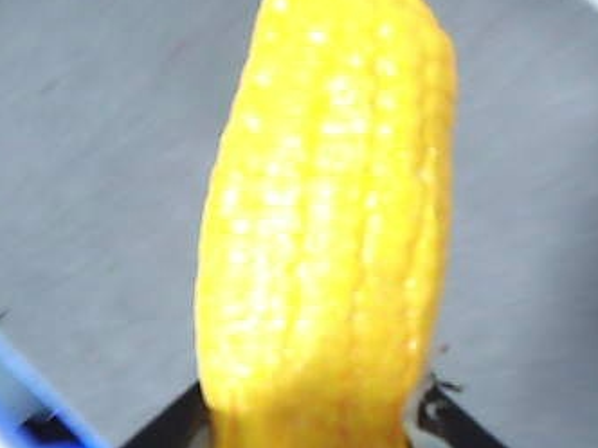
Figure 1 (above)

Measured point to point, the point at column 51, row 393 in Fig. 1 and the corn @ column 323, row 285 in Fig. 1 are 27 cm apart.
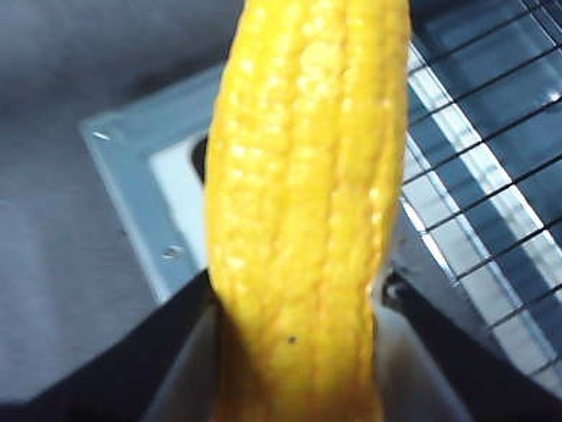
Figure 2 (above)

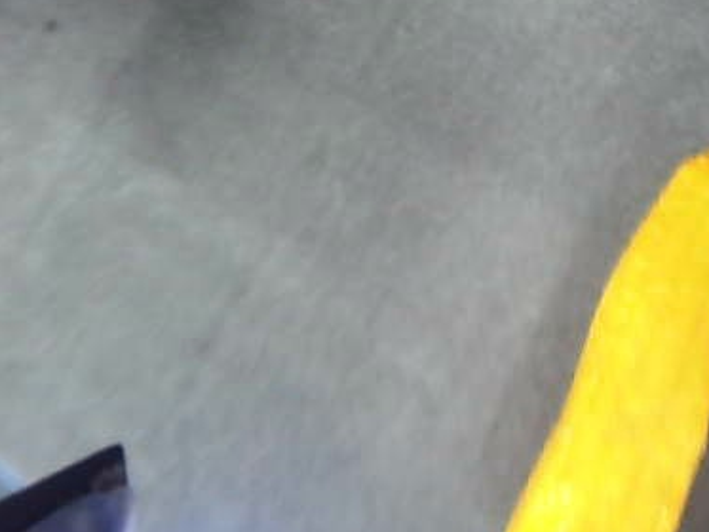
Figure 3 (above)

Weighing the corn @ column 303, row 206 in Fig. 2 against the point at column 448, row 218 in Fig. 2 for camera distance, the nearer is the corn @ column 303, row 206 in Fig. 2.
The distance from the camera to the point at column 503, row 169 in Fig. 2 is 35 cm.
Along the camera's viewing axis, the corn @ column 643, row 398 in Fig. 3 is 21 cm out.
